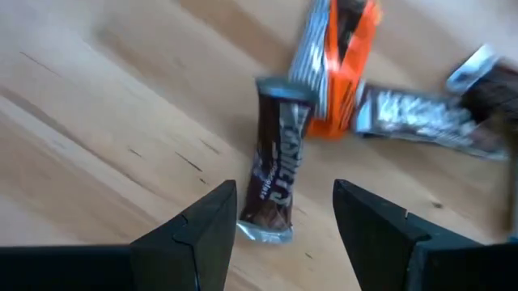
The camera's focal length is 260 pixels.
The gripper's remaining advance to be level with the dark brown wrapped bar at (279, 170) is 2.1 centimeters.
Measured left/right from the fingertips, the dark brown wrapped bar at (279, 170) sits 0.3 centimeters to the left.
